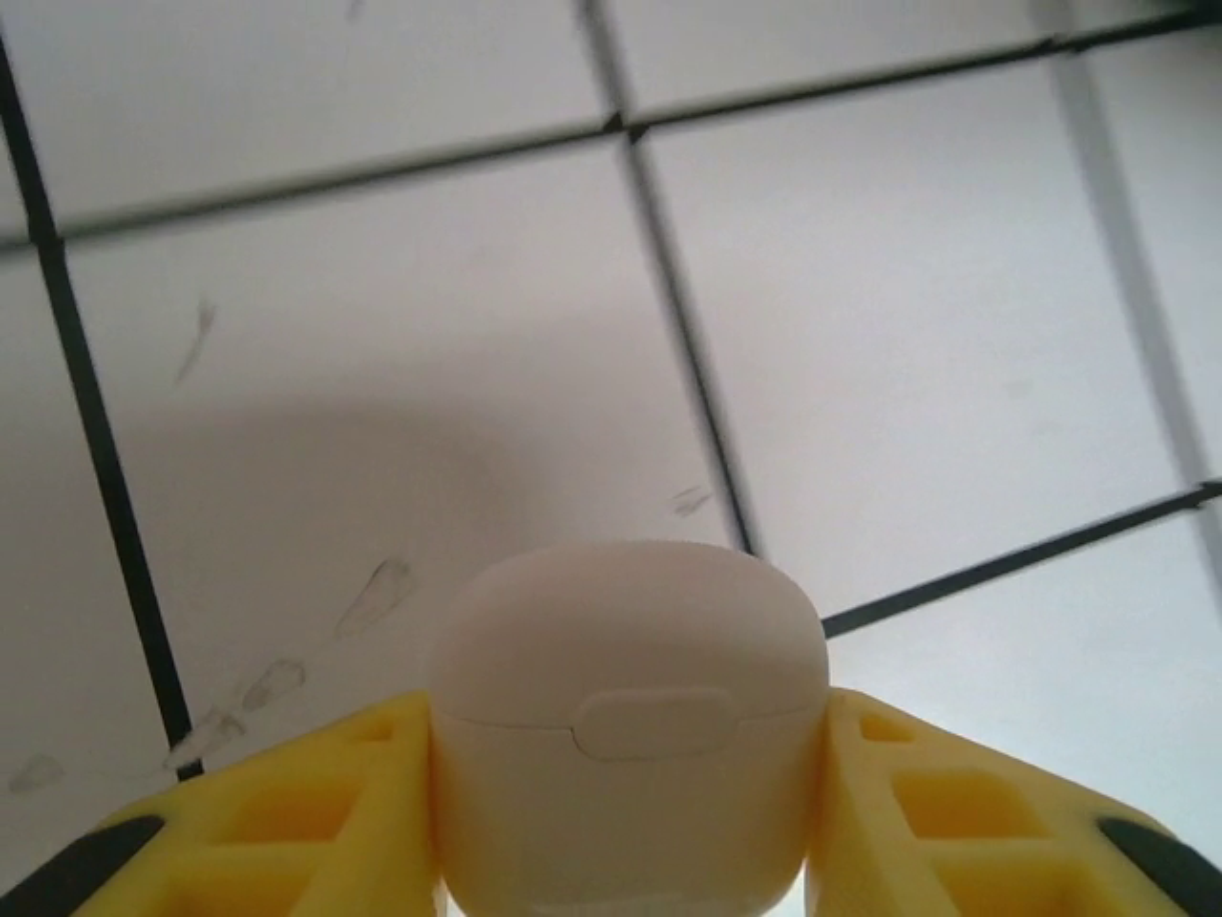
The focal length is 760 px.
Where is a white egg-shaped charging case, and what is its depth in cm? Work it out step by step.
Pixel: (631, 692)
Opposite edges: (434, 729), (818, 729)
Size in pixels = 818 − 434 = 384 px
Real size ≈ 4.1 cm
Depth = focal length × real size ÷ size in pixels = 760 × 4.1 ÷ 384 = 8.1 cm
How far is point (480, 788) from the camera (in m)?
0.077
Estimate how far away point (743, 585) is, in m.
0.082
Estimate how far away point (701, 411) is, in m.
0.139
